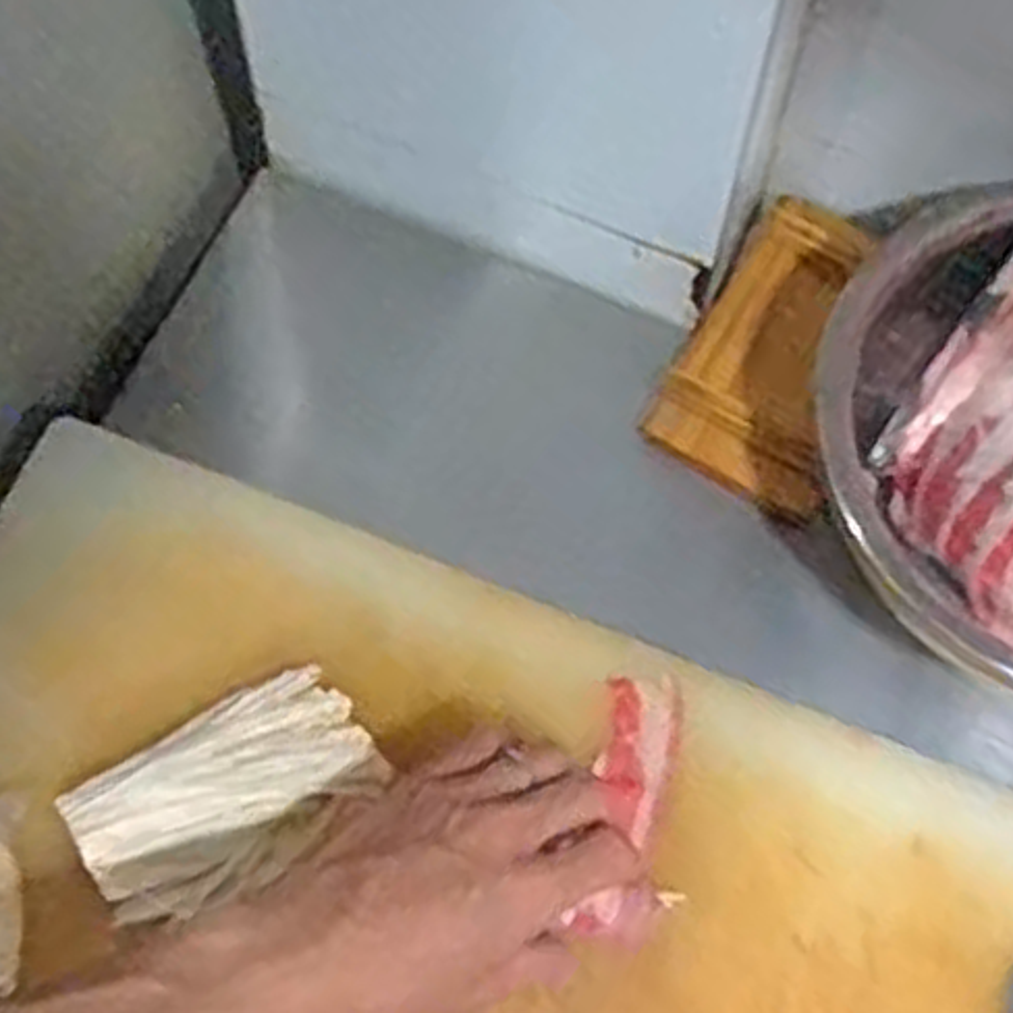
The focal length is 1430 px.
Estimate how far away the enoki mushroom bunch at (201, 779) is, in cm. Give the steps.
Opposite edges: (92, 880), (359, 722)
Real size ≈ 13.3 cm
Size in the image = √((359 - 92)² + (880 - 722)²) = 310 px
Depth = focal length × real size / size in the image = 1430 × 13.3 / 310 = 61.4 cm
